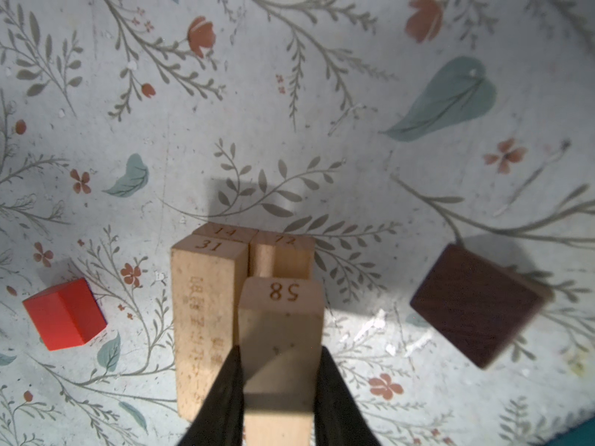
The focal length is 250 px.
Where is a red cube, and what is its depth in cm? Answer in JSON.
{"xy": [64, 310], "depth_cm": 12.8}
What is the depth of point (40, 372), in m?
0.172
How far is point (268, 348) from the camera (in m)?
0.075
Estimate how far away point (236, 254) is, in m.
0.087
